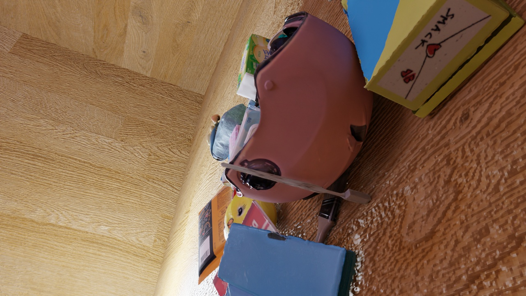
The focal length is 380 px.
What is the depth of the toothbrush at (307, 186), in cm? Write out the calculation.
Edge pixels: (221, 163), (369, 200)
Real size across the line of sight ≈ 16.6 cm
Apparent size = √((369 − 221)² + (200 − 163)²) = 153 px
Distance from the camera = focal length × real size ÷ apparent size = 380 × 16.6 ÷ 153 = 41.2 cm
